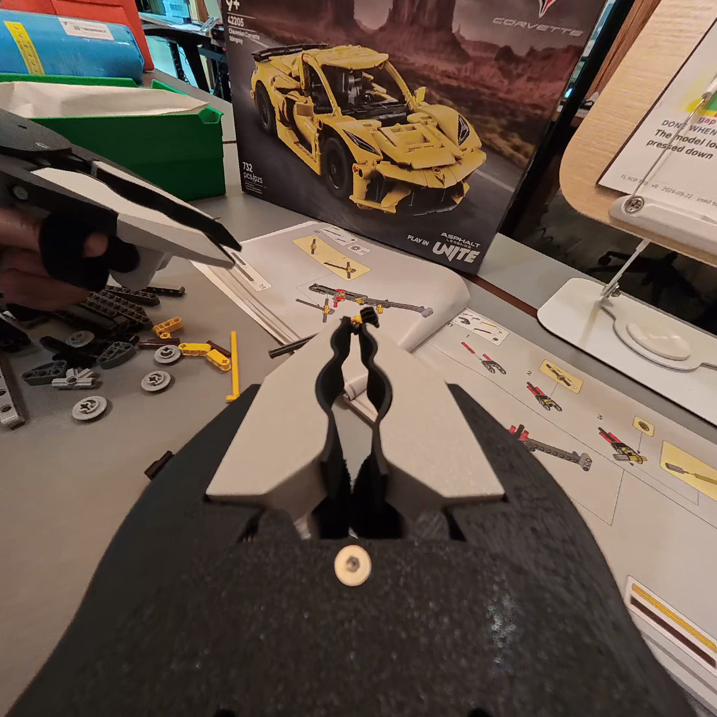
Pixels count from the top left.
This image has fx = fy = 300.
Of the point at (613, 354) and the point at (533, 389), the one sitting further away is the point at (613, 354).
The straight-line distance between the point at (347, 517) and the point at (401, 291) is 223 mm.
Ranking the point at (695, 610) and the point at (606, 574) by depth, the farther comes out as the point at (695, 610).
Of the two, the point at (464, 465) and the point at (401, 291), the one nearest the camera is the point at (464, 465).
